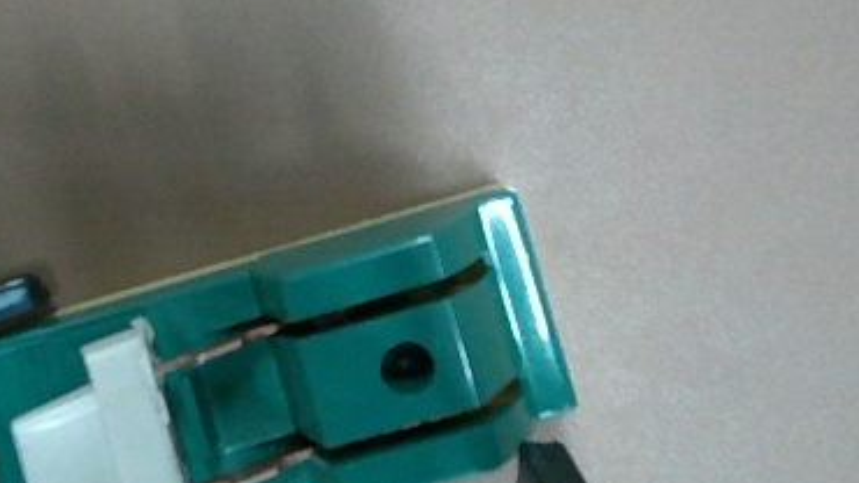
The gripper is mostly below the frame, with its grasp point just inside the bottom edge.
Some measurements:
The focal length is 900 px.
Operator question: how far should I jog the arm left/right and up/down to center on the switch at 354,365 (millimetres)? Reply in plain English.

Jog 17 millimeters right and 26 millimeters up.

